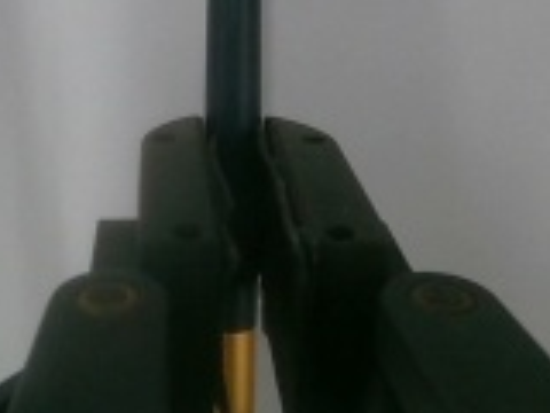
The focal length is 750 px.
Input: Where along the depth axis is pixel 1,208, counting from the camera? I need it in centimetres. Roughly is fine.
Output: Roughly 15cm
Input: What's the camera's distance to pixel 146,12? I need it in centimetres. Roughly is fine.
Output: Roughly 15cm
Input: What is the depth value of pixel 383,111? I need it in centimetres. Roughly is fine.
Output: Roughly 17cm
